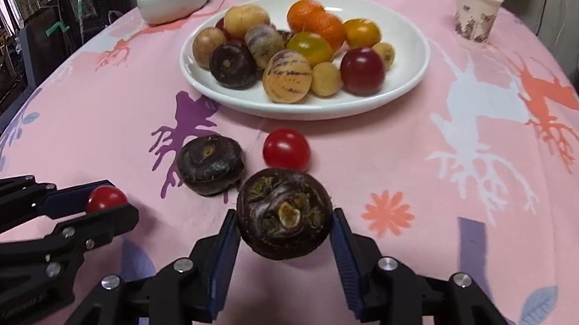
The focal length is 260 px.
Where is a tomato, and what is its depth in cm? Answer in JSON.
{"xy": [286, 148], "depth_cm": 16.4}
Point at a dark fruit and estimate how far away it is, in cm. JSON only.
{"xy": [284, 209], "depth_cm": 10.7}
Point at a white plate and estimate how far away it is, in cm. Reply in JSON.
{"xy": [412, 50], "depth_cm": 23.0}
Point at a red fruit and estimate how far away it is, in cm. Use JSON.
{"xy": [363, 70], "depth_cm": 19.2}
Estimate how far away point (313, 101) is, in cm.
21.1
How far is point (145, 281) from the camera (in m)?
0.073
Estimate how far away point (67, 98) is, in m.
0.271
